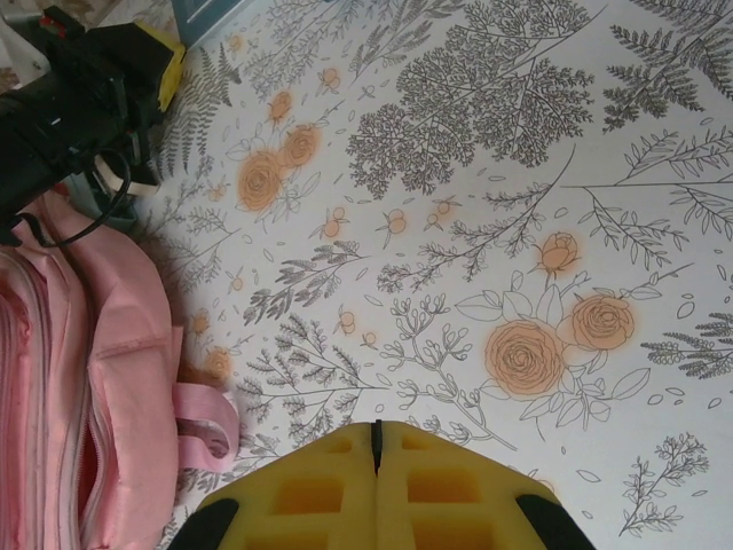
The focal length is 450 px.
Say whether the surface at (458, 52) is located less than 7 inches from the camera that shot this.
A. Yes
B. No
B. No
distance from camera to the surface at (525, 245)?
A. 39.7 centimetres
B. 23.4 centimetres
B. 23.4 centimetres
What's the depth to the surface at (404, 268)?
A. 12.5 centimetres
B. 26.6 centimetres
B. 26.6 centimetres
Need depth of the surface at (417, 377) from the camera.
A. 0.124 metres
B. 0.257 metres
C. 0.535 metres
B. 0.257 metres
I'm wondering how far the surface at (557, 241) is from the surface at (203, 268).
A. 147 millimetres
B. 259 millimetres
B. 259 millimetres
